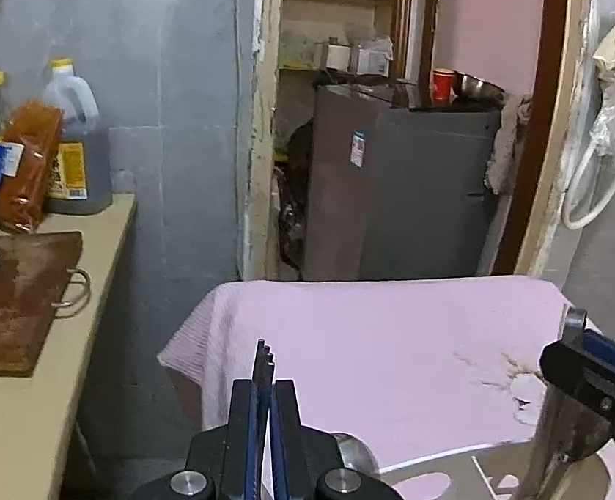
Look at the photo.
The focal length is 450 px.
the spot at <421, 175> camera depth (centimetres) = 130.4
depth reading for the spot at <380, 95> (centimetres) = 138.3
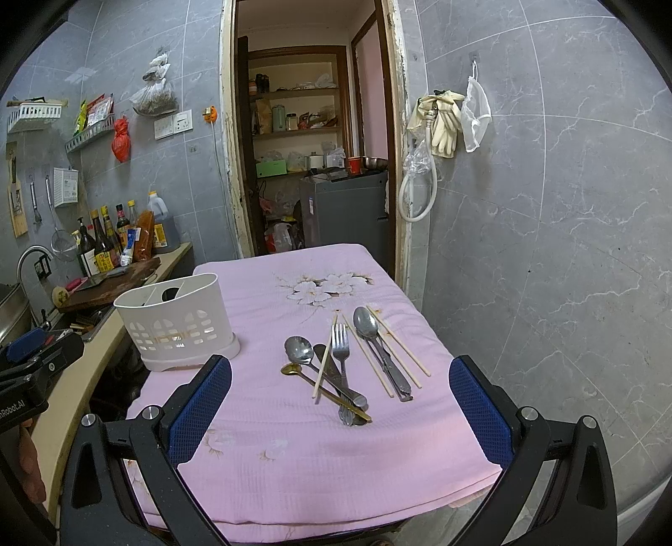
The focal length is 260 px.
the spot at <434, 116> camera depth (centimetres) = 75.9
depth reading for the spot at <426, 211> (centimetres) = 101.1
